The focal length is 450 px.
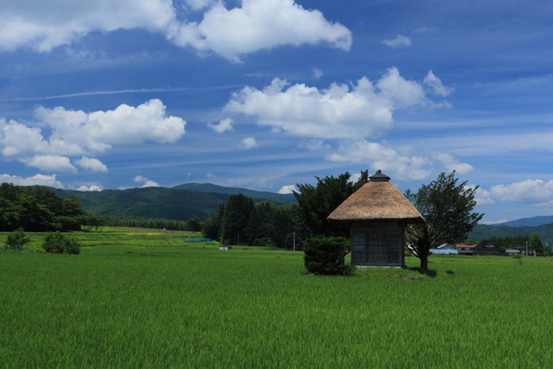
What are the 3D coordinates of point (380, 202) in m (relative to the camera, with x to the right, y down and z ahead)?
(6.12, 1.07, 26.52)

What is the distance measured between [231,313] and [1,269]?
1941 centimetres

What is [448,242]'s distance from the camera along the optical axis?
3319 centimetres

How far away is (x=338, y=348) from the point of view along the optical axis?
8672mm

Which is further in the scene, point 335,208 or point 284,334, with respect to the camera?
point 335,208

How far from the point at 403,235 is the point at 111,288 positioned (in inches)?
651

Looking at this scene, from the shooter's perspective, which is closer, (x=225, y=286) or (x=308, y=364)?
(x=308, y=364)

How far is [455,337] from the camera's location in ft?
32.1

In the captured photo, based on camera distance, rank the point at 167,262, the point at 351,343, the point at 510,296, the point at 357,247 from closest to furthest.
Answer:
the point at 351,343 → the point at 510,296 → the point at 357,247 → the point at 167,262

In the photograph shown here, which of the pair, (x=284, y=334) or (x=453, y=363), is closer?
(x=453, y=363)

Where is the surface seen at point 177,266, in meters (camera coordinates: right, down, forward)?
(-6.81, 5.64, 30.89)

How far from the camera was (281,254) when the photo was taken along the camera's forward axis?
63625 millimetres

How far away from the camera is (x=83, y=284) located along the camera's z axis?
60.6 feet

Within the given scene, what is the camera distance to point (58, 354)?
26.0 ft

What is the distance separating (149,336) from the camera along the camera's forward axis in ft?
30.3

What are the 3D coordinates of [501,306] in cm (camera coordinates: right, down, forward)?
(721, 393, 1444)

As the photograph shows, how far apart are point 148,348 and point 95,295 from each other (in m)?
7.83

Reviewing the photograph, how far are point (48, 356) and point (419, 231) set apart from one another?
28.4 m

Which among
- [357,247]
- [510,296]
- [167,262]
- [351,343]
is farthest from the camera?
[167,262]

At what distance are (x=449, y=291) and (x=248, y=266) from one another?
17167 millimetres

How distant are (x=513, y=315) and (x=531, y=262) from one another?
5028 cm

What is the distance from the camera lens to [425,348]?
880cm

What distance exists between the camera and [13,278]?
20203mm
